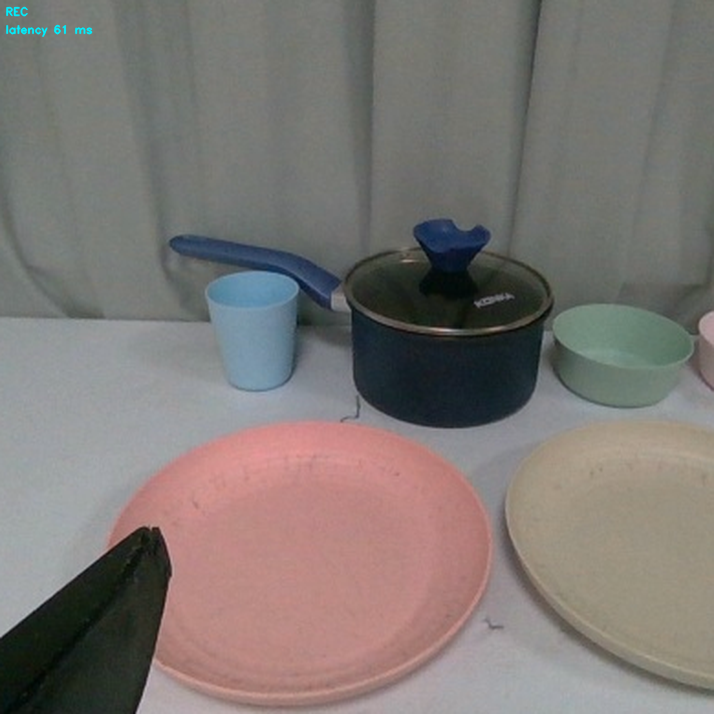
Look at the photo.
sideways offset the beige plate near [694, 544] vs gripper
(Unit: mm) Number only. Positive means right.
189
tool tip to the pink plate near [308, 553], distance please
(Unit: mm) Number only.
363
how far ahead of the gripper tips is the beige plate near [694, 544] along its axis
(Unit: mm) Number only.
271
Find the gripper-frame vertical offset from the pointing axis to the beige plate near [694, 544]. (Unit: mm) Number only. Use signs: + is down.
253
